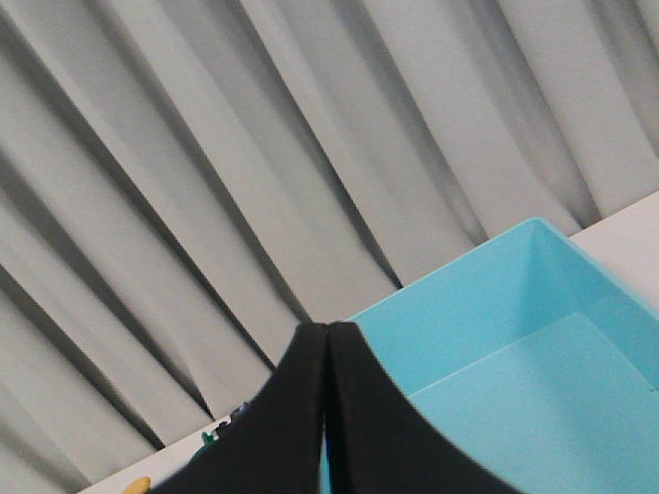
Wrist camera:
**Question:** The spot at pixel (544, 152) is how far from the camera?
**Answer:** Its depth is about 628 mm.

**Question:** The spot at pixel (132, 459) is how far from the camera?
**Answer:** Its depth is about 800 mm.

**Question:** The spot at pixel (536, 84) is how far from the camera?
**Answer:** Its depth is about 599 mm.

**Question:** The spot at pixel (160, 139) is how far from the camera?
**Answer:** Its depth is about 627 mm.

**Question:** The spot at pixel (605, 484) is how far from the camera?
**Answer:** Its depth is about 365 mm.

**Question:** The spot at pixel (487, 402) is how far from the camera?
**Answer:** Its depth is about 492 mm.

